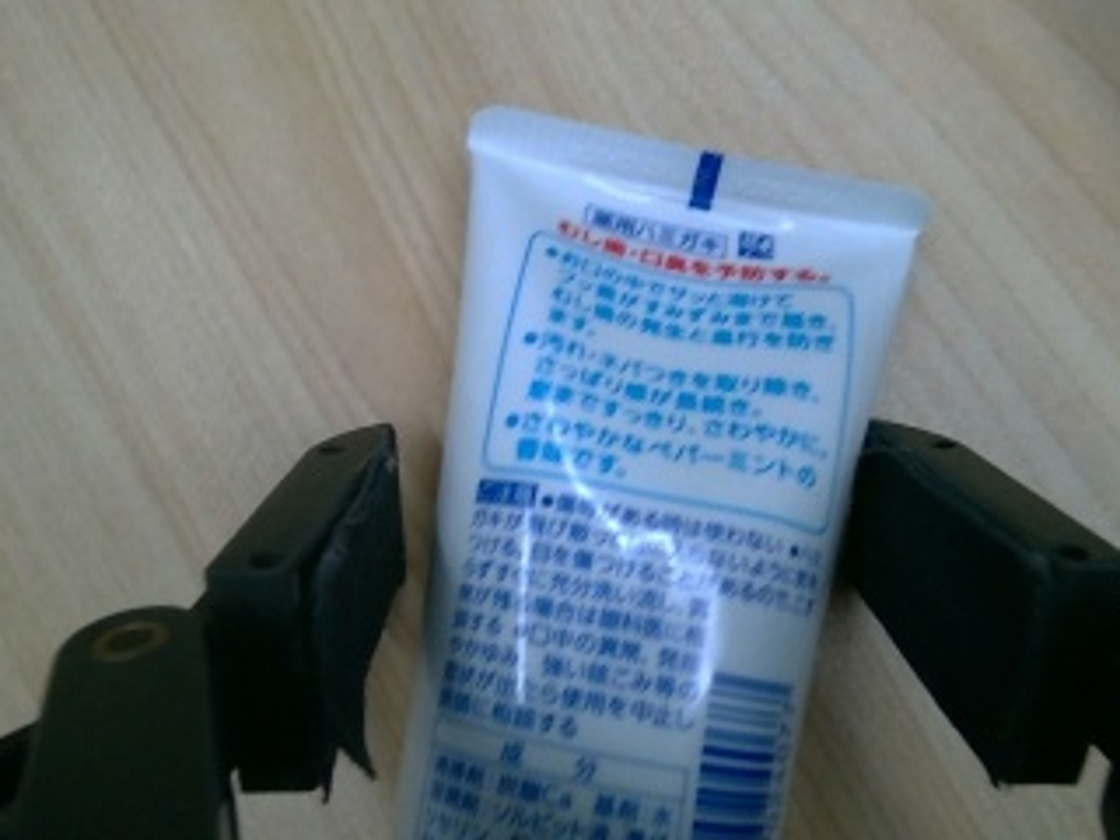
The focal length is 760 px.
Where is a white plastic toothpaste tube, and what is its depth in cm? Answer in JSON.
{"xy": [691, 271], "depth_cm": 9.6}
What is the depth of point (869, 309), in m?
0.097
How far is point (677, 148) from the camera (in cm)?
10.1
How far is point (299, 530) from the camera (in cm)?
6.8
